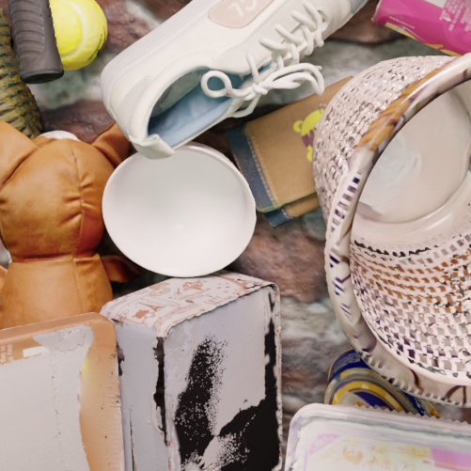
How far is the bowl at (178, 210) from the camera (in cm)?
68.9
